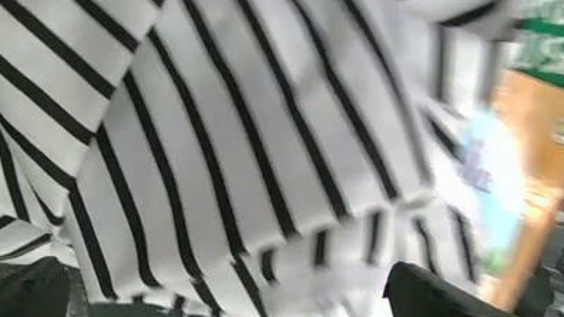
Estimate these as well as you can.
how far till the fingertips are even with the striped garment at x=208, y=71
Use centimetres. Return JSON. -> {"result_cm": 9.3}
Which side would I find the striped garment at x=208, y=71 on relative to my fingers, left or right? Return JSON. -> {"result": "left"}
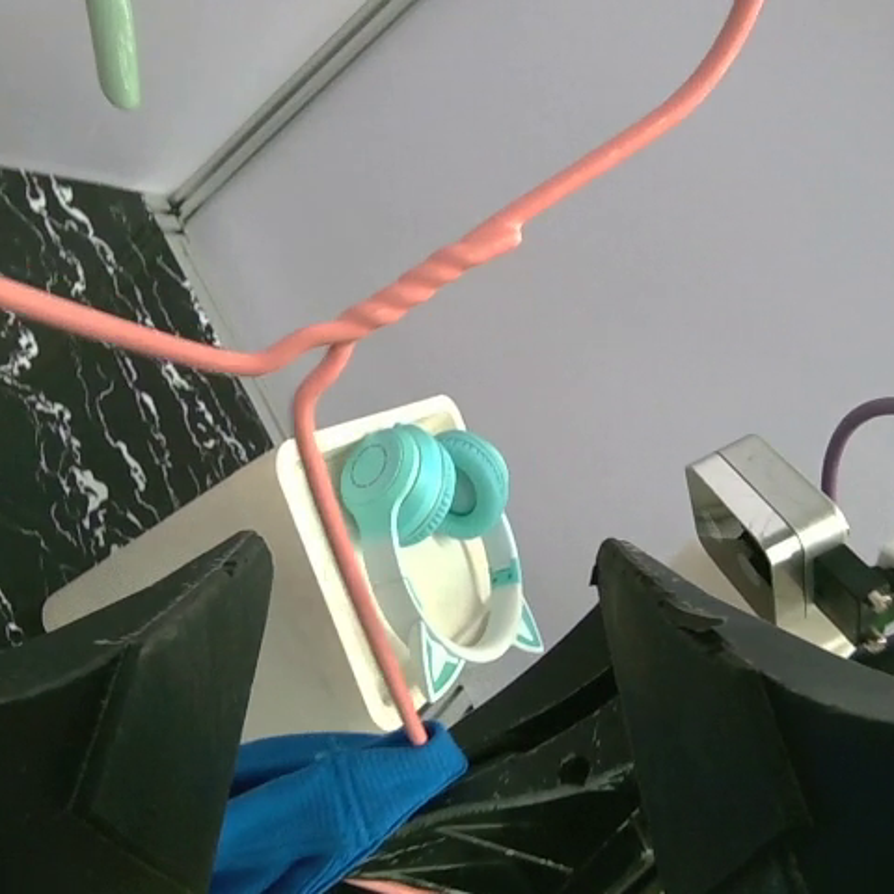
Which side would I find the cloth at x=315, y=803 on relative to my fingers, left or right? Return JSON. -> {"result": "left"}
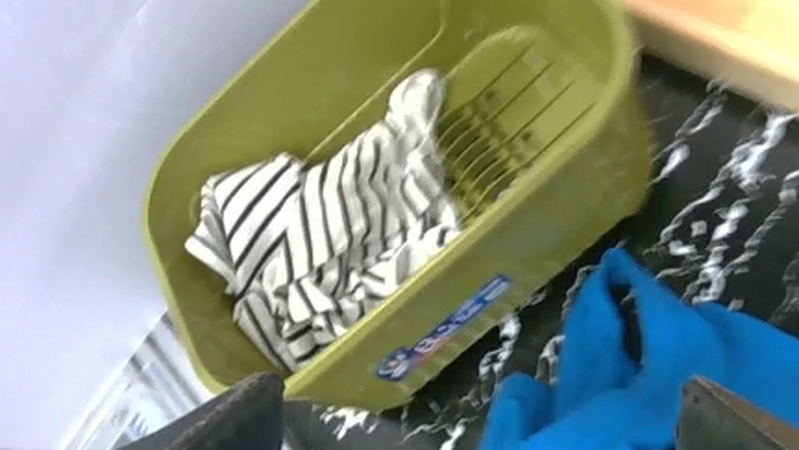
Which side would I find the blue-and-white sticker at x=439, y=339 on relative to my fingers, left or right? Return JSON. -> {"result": "left"}
